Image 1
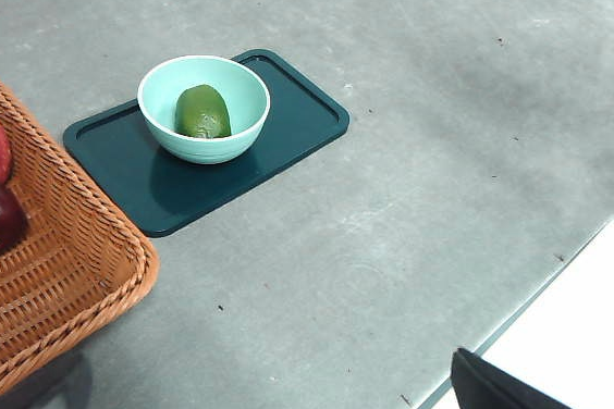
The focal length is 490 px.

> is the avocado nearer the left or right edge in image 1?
left
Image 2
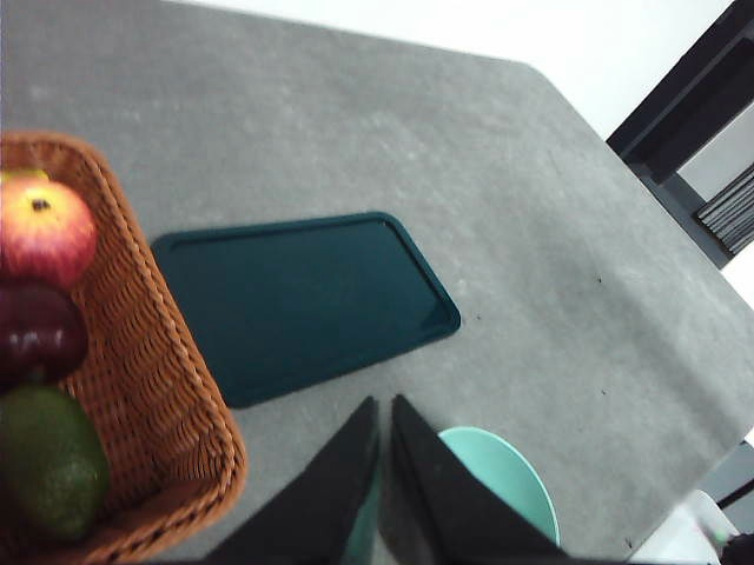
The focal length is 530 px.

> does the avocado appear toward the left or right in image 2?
left
